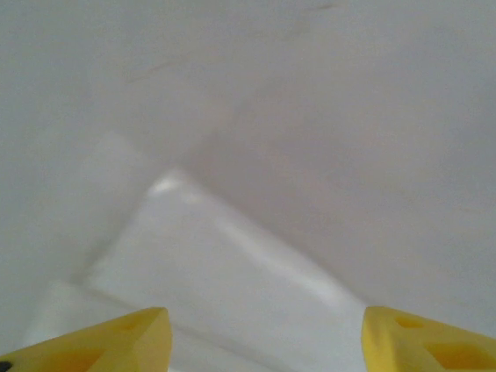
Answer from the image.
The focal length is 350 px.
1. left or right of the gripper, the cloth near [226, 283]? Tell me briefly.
Going by the photo, left.
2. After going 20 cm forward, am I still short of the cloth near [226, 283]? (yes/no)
No
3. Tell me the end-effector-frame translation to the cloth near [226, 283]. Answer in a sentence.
Shift 2.2 cm left, 5.6 cm down and 8.3 cm forward.
